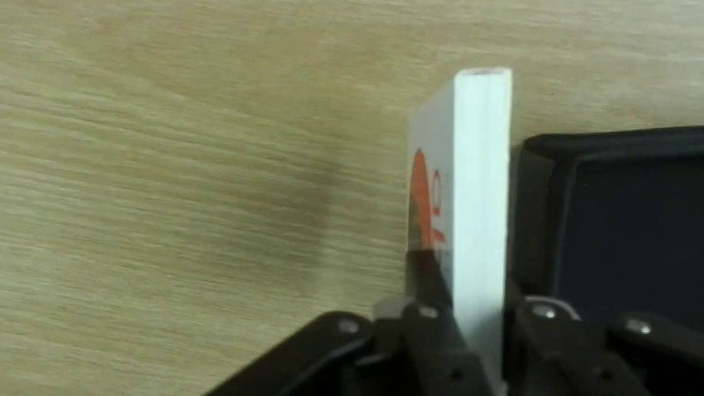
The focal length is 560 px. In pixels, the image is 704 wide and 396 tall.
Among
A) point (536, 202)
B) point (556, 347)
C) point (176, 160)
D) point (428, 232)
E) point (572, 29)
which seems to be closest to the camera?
point (556, 347)

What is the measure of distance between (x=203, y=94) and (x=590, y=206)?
18.7cm

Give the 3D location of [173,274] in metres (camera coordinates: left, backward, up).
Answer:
(0.091, -0.286, -0.039)

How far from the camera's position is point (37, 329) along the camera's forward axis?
299 millimetres

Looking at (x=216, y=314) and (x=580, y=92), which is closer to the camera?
(x=580, y=92)

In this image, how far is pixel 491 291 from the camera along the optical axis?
0.452 feet

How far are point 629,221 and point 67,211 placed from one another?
27.1 centimetres

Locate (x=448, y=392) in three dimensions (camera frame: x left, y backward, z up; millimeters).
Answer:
(-16, -91, -32)

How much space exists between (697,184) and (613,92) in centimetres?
5.6

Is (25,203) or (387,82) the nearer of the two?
(387,82)

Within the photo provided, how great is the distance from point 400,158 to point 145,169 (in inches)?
4.87

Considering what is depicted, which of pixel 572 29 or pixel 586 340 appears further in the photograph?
pixel 572 29

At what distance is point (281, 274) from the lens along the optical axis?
281 mm

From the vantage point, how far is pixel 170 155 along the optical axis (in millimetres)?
273

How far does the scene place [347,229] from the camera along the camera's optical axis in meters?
0.27

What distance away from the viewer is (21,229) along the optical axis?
288 mm

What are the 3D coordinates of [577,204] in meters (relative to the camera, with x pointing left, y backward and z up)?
(-0.104, -0.258, -0.003)

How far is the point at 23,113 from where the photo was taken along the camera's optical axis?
275 mm

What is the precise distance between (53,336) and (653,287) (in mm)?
306

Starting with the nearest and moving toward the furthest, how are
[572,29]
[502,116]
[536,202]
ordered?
[502,116]
[536,202]
[572,29]

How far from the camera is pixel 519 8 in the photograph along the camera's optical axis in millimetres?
249

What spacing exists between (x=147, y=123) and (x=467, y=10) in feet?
0.52

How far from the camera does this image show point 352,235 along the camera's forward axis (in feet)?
0.90
